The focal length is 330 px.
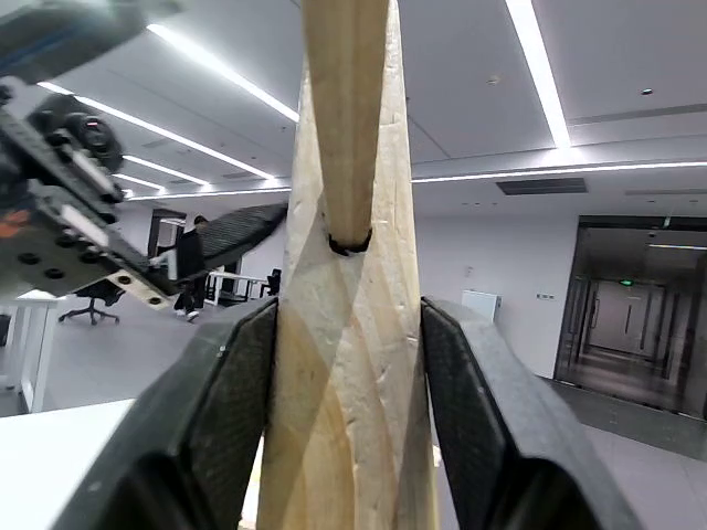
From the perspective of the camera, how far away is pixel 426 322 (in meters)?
0.09

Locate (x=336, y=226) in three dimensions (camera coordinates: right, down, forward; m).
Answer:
(-0.004, -0.014, 0.083)

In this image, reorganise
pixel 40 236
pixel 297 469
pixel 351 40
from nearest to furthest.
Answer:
pixel 351 40 → pixel 297 469 → pixel 40 236

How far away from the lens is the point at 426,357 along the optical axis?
0.291 feet

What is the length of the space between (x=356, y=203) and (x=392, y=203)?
2.4cm

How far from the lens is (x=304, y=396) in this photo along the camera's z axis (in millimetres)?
81

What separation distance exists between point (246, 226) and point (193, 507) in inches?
5.88

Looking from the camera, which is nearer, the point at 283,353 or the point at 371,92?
the point at 371,92

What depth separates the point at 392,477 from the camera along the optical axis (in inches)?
3.06

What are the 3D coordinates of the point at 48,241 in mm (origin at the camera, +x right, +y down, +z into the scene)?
(-118, -17, 130)

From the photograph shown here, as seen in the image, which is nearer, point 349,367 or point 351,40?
point 351,40

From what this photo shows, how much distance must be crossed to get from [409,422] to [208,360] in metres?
0.05

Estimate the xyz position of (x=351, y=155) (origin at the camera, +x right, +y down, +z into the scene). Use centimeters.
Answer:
(0.0, -2.5, 6.6)

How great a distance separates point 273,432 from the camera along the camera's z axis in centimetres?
8.2

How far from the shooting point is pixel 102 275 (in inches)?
5.82

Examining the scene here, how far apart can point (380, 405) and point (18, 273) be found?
0.512 feet

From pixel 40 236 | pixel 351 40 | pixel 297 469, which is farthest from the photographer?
pixel 40 236

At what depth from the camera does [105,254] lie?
0.472 ft

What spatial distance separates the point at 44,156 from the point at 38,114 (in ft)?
0.14

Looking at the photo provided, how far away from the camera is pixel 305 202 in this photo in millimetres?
96

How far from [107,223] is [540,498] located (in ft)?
0.63

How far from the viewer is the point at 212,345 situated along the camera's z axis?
2.67 inches

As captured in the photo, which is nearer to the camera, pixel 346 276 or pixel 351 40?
pixel 351 40
